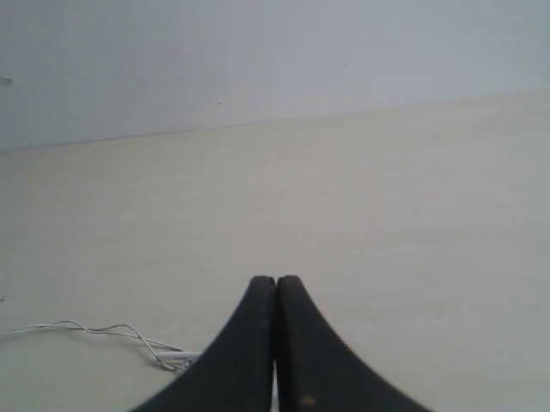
[request] Which is farther out, the point at (422, 269) or the point at (266, 228)?
[reply] the point at (266, 228)
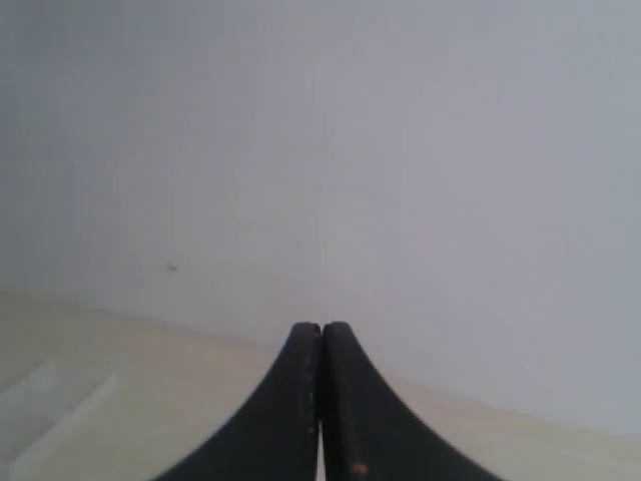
[request] Which is farther out, the point at (436, 385) or the point at (211, 319)?
[reply] the point at (211, 319)
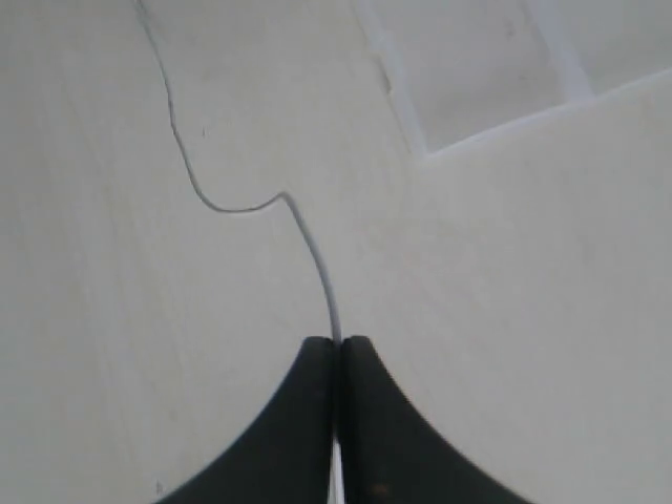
[request] Which is farther out, the point at (205, 483) or the point at (203, 99)?
[reply] the point at (203, 99)
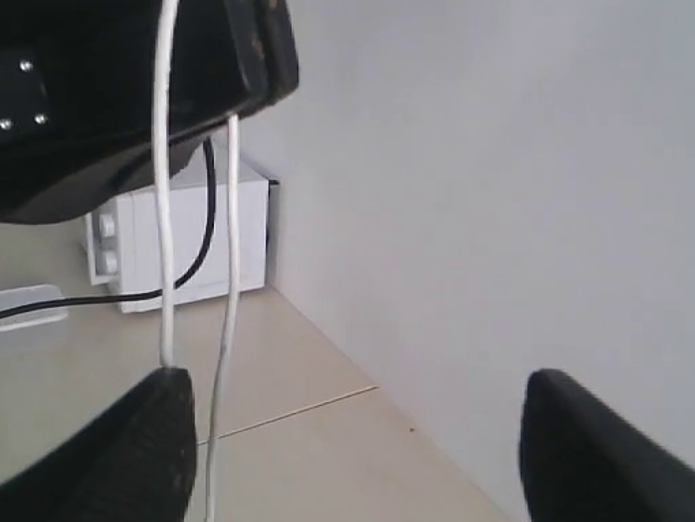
[request] Which is farther out, the point at (341, 442) or the point at (314, 255)?
[reply] the point at (314, 255)
